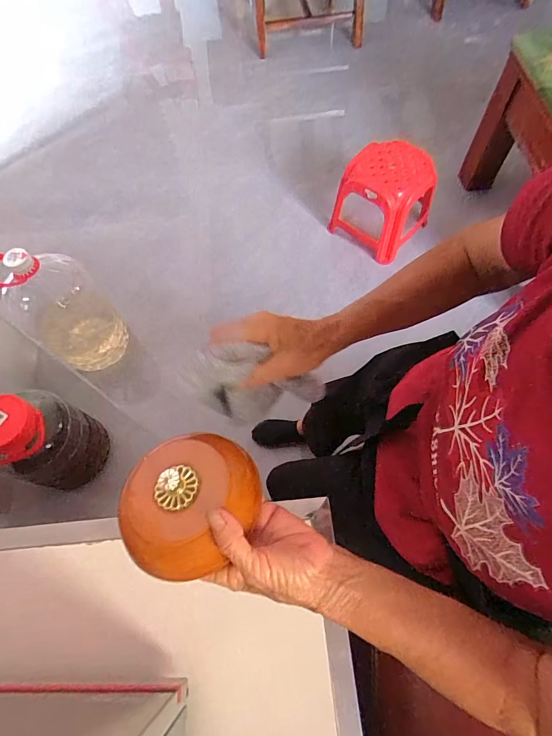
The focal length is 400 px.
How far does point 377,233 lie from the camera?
5.155 feet

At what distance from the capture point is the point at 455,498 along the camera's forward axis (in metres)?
0.322

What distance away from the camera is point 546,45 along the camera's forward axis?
3.850ft

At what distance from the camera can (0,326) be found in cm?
116.4

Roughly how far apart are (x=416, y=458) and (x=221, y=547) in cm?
23.9

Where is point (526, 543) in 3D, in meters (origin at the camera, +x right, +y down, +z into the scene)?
(0.168, 0.118, 0.266)

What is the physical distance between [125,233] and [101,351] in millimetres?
770

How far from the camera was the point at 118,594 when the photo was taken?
1.838ft

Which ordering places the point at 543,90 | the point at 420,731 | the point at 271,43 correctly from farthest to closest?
1. the point at 271,43
2. the point at 543,90
3. the point at 420,731

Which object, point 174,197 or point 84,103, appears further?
point 84,103

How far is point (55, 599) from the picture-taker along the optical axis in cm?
55.8

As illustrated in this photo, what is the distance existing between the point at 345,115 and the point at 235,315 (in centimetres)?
180.8

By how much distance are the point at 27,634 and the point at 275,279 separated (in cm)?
123.3

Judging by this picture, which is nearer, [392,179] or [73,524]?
[73,524]

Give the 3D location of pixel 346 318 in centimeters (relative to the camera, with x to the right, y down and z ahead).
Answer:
(6.8, -4.7, 38.2)

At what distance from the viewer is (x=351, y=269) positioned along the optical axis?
1.501m

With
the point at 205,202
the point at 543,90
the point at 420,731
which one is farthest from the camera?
the point at 205,202

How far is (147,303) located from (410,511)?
1.178 meters

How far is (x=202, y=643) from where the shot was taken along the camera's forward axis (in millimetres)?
541

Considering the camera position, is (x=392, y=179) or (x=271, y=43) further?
(x=271, y=43)

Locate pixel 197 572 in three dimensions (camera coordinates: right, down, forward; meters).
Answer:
(-0.062, 0.162, 0.315)

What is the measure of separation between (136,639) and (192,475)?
361 millimetres

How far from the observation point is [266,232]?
1.564m
